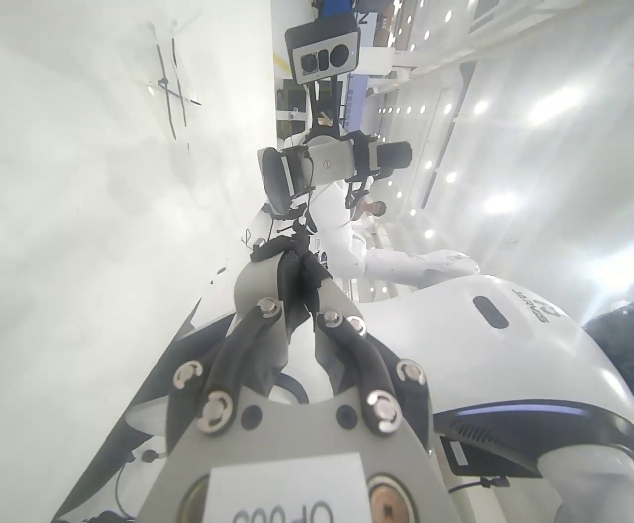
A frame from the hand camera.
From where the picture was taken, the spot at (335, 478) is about 0.047 meters away.
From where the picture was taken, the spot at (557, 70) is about 3.182 meters away.
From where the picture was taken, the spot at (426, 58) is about 4.912 meters away.
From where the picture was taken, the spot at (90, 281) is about 0.186 meters away.
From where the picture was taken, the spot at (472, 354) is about 0.333 meters away.
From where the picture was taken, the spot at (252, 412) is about 0.060 meters away.
